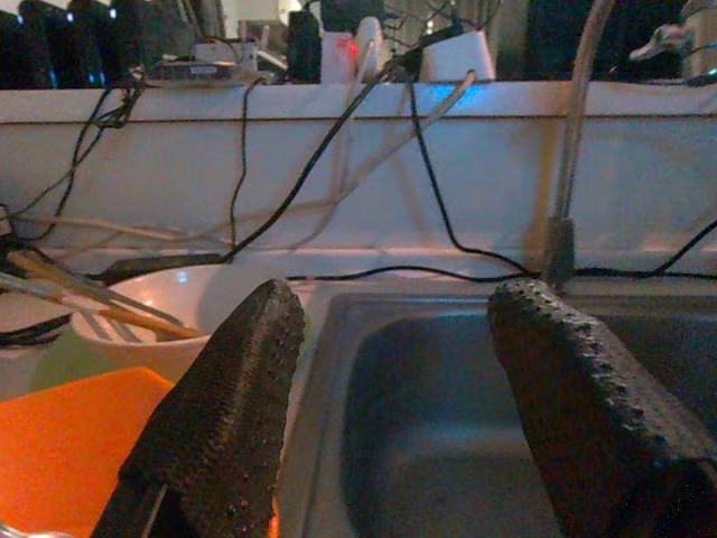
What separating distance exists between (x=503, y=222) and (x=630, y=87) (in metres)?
0.19

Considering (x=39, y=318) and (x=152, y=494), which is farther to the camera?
(x=39, y=318)

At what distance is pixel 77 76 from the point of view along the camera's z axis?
0.58m

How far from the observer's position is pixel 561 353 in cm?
7.4

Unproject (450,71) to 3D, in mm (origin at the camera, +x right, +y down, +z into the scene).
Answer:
(94, -207, 475)

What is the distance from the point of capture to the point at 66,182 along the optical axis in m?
0.57

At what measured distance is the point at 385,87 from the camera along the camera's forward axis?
1.627 feet

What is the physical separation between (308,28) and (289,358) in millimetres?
555

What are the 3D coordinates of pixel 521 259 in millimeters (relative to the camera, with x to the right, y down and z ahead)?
(196, -11, 554)

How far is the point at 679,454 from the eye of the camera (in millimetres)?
55

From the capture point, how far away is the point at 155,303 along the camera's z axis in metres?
0.40

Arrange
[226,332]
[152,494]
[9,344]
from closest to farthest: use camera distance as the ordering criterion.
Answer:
[152,494] < [226,332] < [9,344]

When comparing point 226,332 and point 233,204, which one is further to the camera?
point 233,204

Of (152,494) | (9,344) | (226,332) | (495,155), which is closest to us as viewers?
(152,494)

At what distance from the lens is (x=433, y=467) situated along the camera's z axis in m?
0.50

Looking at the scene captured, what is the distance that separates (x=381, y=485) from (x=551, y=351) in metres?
0.43

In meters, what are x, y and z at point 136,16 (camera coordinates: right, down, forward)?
(-0.273, -0.306, 0.548)

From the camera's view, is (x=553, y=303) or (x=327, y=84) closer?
(x=553, y=303)

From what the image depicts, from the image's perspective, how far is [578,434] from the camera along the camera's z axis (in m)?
0.07

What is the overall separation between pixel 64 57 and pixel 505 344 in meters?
0.69

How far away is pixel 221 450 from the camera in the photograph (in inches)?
2.39

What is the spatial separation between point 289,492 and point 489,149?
0.42 metres

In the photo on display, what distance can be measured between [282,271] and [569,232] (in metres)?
0.34
